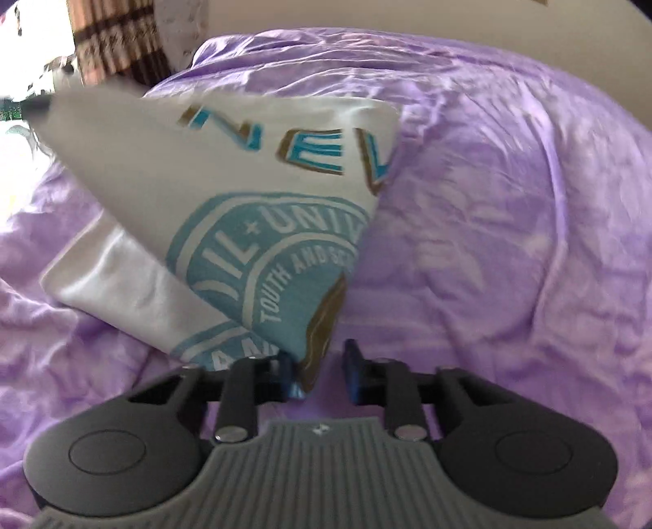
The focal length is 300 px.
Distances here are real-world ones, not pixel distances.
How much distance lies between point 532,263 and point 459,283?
7.9 centimetres

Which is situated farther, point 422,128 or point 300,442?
point 422,128

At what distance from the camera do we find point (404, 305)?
7.44 inches

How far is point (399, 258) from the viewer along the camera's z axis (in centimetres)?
21.5

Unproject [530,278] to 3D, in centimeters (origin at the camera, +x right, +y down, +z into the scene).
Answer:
(16.1, 0.3, 19.6)

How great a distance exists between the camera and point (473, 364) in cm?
15.1

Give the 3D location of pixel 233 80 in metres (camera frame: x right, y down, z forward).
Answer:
(-0.149, -0.329, 0.429)

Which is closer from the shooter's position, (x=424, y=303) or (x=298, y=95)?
(x=424, y=303)

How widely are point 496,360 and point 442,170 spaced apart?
0.204 meters

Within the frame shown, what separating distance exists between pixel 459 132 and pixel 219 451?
0.400 meters

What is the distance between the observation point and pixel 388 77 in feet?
1.484

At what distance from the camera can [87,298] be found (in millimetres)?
170

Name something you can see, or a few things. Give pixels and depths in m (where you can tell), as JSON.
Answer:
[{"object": "purple bedsheet", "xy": [509, 212], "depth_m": 0.244}, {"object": "small T-shirt", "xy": [228, 228]}]

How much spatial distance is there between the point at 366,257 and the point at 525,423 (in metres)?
0.171

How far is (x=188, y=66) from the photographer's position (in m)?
1.449

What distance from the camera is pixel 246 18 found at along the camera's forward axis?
1.294 metres

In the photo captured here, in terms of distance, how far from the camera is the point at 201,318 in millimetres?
154

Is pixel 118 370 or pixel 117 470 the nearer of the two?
pixel 117 470
